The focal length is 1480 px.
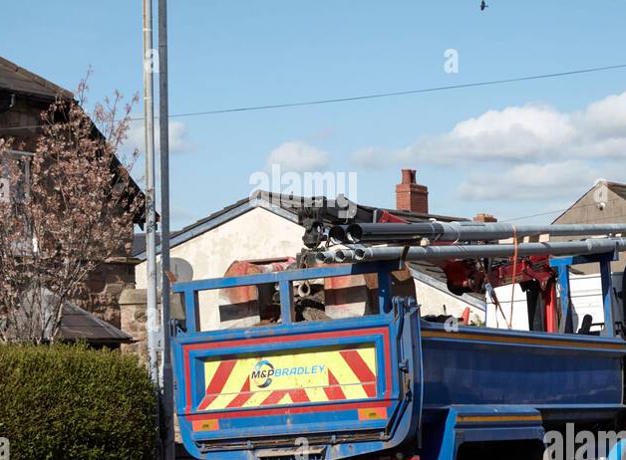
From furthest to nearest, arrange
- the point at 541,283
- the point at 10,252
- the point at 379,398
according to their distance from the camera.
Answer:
1. the point at 10,252
2. the point at 541,283
3. the point at 379,398

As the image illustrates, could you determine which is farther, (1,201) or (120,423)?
(1,201)

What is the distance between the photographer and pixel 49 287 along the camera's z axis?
23.2 m

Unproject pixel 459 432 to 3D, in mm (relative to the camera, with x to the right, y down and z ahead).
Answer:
(1397, 1940, 14164)

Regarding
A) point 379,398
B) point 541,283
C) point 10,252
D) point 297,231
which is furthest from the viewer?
point 297,231

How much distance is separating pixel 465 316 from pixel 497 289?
1.18 meters

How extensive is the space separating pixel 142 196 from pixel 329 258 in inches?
415

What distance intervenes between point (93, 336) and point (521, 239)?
35.9ft

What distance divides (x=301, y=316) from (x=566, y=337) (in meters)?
3.75

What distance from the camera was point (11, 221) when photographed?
75.8 ft

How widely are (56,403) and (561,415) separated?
5.94 metres

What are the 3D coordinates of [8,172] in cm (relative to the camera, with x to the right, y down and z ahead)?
(-520, -98, 2525)

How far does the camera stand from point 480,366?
49.3 ft

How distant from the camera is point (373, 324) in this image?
44.9 feet

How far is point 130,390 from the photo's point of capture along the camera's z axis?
18802 millimetres

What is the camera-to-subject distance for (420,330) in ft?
45.5

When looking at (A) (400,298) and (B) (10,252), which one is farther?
(B) (10,252)

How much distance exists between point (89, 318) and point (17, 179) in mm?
2826

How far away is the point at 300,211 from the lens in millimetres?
14048

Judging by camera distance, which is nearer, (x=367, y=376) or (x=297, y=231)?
(x=367, y=376)

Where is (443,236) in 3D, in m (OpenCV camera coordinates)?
(1.29, 0.06, 14.73)

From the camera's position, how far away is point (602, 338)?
17579 mm

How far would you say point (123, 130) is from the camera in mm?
25769
